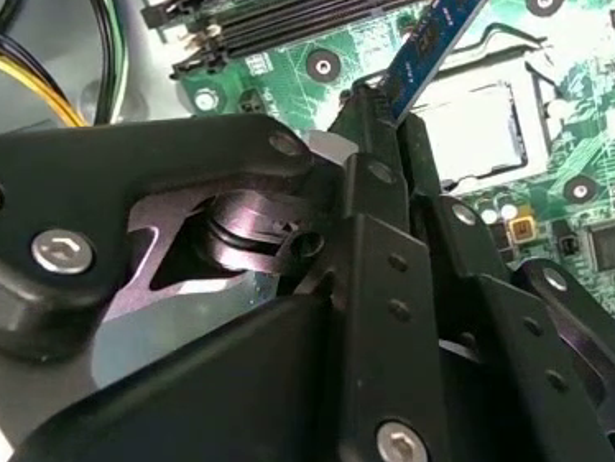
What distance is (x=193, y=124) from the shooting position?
0.107 meters

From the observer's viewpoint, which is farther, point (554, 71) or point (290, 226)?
point (554, 71)

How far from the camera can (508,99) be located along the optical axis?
21.6cm

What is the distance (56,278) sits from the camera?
0.233 ft

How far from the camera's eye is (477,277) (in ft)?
0.344

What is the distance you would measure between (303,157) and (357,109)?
0.043 meters

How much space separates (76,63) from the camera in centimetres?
23.7

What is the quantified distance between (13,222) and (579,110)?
7.79 inches

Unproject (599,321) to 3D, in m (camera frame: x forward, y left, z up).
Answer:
(0.115, -0.052, -0.016)

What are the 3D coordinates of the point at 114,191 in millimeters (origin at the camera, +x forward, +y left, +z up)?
(86, 25, 5)

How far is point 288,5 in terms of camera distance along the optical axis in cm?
20.3

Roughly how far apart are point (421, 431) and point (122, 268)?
0.039m

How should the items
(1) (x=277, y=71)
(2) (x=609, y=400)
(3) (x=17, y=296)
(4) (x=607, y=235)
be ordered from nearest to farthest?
(3) (x=17, y=296), (2) (x=609, y=400), (1) (x=277, y=71), (4) (x=607, y=235)

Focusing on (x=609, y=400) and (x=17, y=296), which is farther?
(x=609, y=400)

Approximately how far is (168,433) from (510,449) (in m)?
0.042

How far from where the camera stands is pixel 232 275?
114 millimetres

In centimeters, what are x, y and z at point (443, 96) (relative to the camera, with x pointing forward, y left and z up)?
(21.6, -4.6, 4.6)

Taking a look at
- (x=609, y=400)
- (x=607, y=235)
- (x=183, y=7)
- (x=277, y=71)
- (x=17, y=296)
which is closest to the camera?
(x=17, y=296)

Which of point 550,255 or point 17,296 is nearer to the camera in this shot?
point 17,296

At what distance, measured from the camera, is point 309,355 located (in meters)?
0.082

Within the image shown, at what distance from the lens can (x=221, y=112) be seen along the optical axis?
0.231m

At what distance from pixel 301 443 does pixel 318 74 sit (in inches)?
6.61

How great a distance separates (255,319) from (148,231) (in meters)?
0.024
